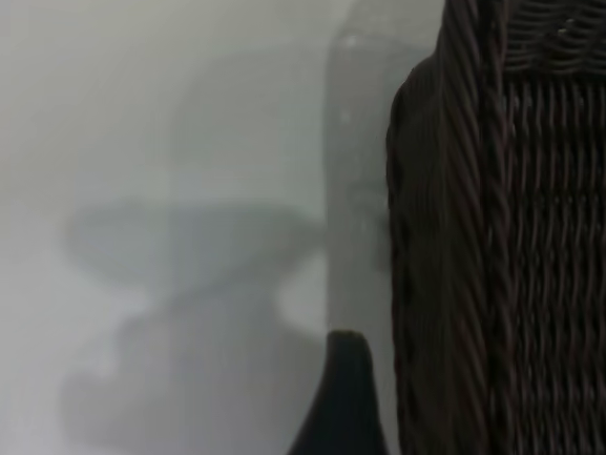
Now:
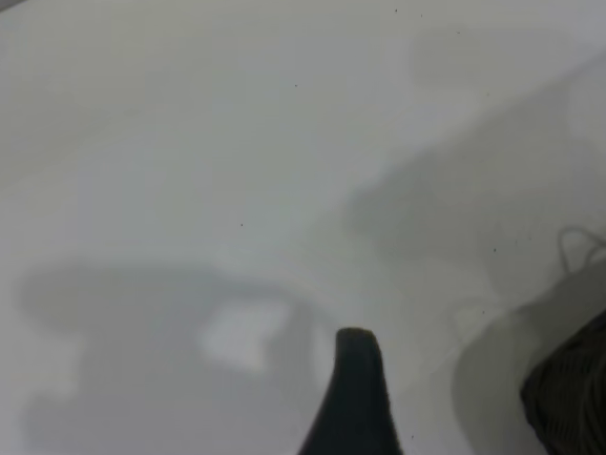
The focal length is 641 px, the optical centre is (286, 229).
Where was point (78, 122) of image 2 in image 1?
out of view
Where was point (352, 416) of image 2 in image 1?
on the gripper
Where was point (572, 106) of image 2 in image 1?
out of view
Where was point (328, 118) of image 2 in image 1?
[313, 23]
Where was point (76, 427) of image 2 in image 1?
out of view
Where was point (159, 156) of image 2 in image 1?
[83, 48]
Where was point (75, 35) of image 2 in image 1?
out of view
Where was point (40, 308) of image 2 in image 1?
out of view
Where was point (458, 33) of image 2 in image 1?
out of view
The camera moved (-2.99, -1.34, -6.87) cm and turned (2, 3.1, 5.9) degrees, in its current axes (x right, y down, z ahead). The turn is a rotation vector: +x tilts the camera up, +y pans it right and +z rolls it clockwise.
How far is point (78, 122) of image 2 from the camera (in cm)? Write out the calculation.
Same point in image 1: out of view, so can't triangulate
Estimated depth ≈ 28.7 cm
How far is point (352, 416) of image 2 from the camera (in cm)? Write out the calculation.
Same point in image 1: it moves with the camera, so can't triangulate
Estimated depth ≈ 9.4 cm
